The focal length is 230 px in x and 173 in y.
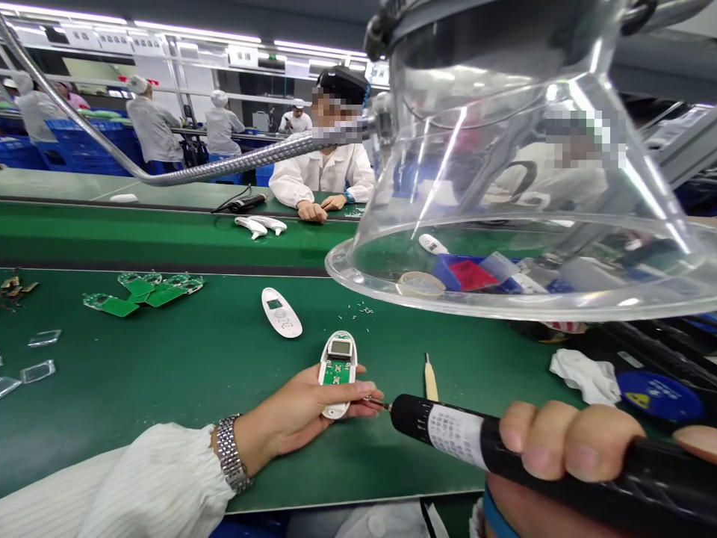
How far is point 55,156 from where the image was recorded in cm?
202.3

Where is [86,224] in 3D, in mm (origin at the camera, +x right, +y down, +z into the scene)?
(-610, -136, 423)

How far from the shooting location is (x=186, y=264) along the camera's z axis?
39.2 cm

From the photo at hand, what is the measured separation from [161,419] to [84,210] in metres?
0.654

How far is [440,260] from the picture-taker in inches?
17.98

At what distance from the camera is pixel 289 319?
0.339 metres

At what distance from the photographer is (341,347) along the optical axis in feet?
0.900

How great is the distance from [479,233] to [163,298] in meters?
0.907

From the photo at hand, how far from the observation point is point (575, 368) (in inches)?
14.45

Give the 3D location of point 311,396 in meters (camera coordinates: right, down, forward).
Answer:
(-0.042, 0.149, 0.200)

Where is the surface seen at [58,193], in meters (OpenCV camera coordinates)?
(-0.893, -0.303, 0.546)

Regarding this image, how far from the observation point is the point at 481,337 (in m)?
0.405

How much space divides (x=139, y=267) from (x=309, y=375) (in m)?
0.385

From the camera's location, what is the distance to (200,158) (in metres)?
3.172

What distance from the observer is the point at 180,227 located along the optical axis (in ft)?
1.724
